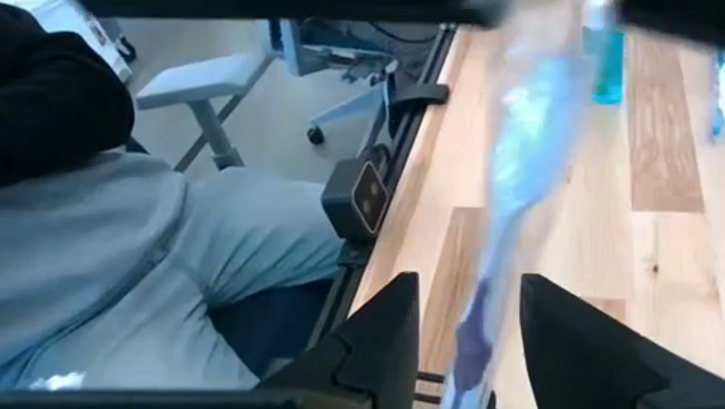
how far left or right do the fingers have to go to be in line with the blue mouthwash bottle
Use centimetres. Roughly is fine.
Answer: Right 15 cm.
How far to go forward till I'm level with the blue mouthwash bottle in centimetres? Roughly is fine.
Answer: 34 cm.
